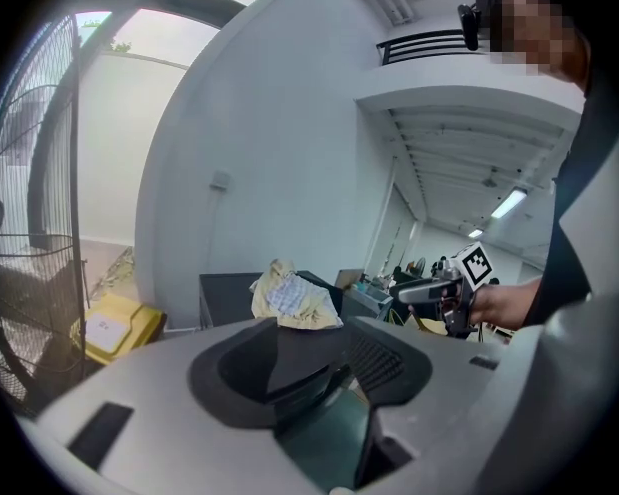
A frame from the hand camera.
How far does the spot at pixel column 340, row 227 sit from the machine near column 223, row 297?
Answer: 1.21 meters
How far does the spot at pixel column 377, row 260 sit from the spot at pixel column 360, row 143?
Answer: 2.39 meters
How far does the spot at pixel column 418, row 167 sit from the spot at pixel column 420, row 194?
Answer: 1.24 meters
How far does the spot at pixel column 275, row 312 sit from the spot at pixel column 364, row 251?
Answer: 1.81 meters
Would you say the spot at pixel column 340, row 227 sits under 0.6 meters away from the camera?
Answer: no
